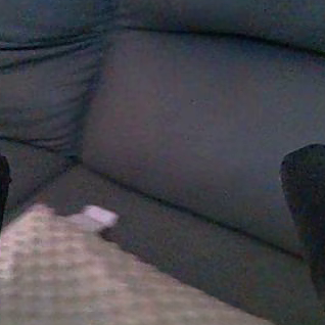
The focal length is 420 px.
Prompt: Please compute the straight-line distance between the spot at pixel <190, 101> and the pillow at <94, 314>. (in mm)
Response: 317

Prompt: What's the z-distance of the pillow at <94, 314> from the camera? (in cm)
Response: 36

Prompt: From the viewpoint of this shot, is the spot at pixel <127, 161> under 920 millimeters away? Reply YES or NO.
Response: YES

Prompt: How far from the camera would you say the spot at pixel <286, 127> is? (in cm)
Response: 53

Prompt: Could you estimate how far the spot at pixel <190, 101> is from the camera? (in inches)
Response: 23

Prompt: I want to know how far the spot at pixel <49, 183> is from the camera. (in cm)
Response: 62

